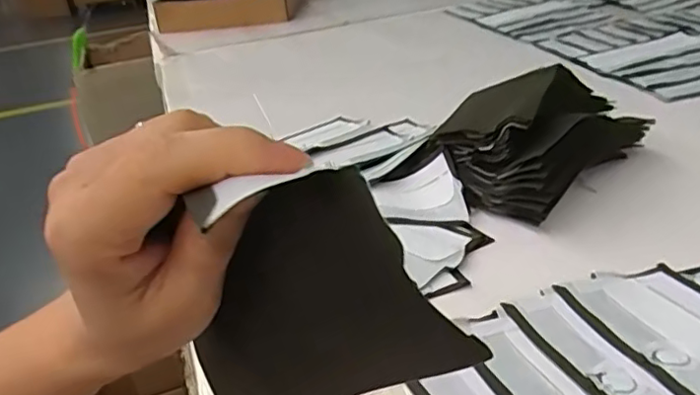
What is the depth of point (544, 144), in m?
0.627
